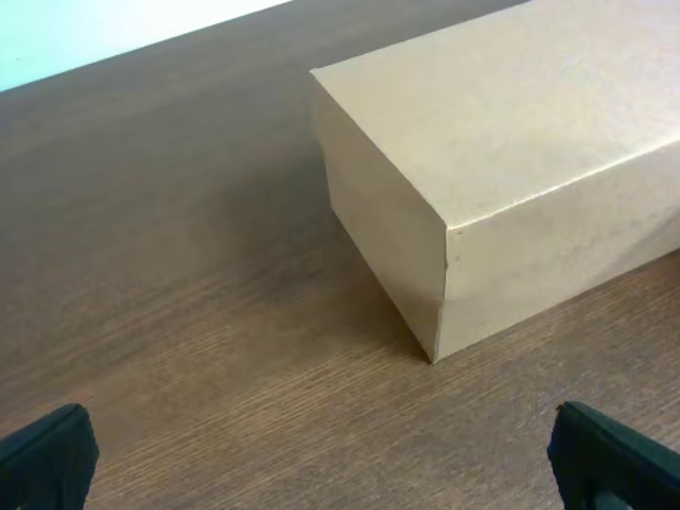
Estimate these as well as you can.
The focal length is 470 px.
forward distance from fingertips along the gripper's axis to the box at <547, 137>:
5 in
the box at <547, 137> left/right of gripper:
right
